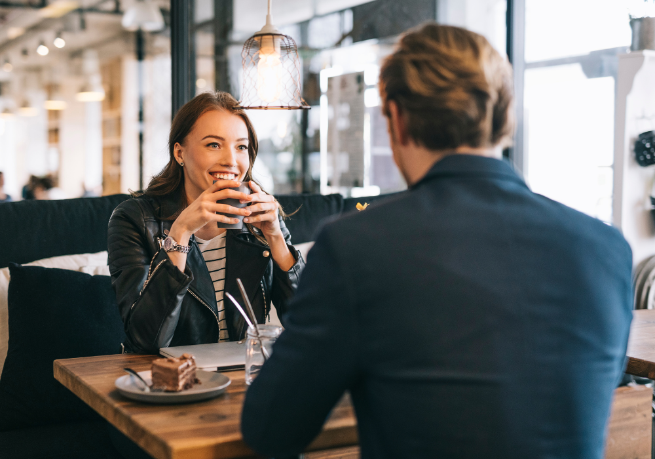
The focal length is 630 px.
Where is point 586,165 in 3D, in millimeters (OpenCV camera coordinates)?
(1509, -372, 3664)

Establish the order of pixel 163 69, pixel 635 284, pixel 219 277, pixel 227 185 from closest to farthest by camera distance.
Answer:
pixel 227 185, pixel 219 277, pixel 635 284, pixel 163 69

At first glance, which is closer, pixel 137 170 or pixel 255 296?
pixel 255 296

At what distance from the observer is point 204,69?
3488 millimetres

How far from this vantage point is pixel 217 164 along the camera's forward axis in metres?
1.71

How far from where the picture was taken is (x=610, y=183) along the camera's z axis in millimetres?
3572

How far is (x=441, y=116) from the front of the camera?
29.9 inches

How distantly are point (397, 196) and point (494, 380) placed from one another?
0.24m

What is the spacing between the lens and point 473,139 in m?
0.78

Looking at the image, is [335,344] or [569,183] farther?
[569,183]

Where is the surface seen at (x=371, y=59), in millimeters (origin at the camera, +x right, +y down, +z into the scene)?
(283, -1083, 4023)

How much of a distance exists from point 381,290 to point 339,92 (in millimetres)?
3508

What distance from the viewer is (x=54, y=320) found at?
1778 mm

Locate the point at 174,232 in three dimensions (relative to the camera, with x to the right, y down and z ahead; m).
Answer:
(-0.36, 0.01, 1.49)

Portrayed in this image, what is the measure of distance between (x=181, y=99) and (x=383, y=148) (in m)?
1.62

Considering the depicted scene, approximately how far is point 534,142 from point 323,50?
1.44 metres

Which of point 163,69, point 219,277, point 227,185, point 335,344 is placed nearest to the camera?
point 335,344

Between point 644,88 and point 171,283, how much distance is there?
2.76m

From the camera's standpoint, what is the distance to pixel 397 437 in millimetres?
701

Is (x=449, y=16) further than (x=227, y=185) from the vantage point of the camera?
Yes

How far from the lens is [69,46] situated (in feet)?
13.5

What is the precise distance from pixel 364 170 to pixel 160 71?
1.43m

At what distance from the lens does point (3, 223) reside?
6.59ft
